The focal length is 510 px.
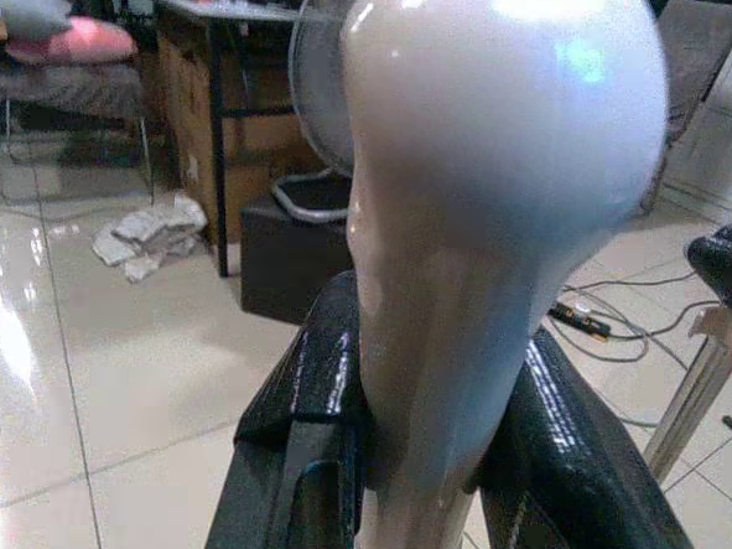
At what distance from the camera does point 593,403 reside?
64mm

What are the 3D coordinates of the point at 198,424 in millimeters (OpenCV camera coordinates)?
(-312, 281, 947)

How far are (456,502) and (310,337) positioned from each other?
0.109 feet

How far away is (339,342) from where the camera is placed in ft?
0.222

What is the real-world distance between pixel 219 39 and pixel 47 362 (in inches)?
29.49

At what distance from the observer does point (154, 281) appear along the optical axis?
4.159 feet

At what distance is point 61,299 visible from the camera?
3.845 ft

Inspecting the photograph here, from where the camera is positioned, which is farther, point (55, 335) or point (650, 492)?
point (55, 335)

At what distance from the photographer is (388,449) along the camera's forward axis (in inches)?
2.60

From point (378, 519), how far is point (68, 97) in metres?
1.635

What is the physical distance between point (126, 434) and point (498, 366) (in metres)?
1.008

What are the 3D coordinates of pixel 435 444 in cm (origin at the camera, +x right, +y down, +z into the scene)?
(0.9, 2.1, 6.2)

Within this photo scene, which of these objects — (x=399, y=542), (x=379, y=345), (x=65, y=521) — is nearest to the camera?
(x=379, y=345)

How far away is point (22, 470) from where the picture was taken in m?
0.843

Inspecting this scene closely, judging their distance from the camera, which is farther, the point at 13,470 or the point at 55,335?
the point at 55,335

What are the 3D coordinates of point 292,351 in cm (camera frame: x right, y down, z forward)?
(-1.0, 1.1, 7.1)

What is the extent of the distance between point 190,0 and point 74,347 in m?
0.777

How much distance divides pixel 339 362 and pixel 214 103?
1.151m

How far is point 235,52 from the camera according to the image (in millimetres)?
1105

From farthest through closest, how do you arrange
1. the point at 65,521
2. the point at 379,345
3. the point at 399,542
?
the point at 65,521
the point at 399,542
the point at 379,345

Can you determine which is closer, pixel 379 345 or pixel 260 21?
pixel 379 345

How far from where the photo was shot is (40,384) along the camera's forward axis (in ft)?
3.197

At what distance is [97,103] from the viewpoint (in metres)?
1.425
